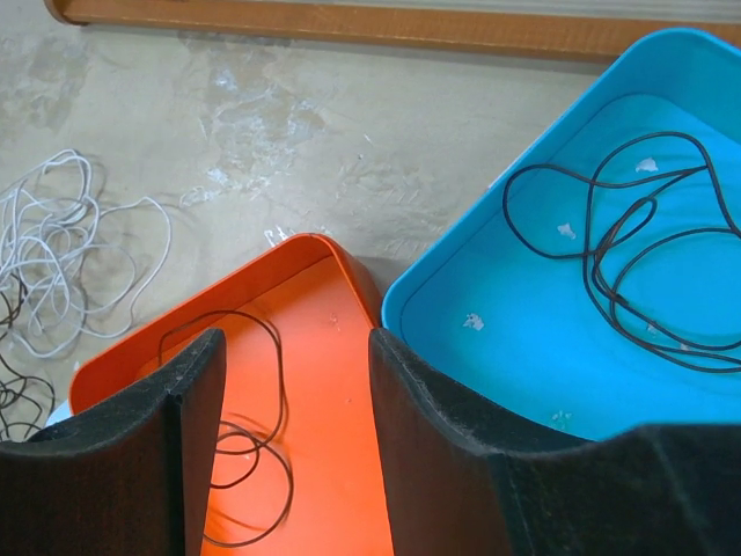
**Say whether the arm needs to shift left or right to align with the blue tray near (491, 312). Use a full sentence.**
In the photo, the blue tray near (491, 312) is found to the right of the gripper.

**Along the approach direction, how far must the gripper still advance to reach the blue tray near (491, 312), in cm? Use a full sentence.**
The axial distance from the jaws to the blue tray near (491, 312) is 7.6 centimetres.

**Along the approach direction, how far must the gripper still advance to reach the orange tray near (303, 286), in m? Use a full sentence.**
The approach-axis offset between the TCP and the orange tray near (303, 286) is 0.113 metres.

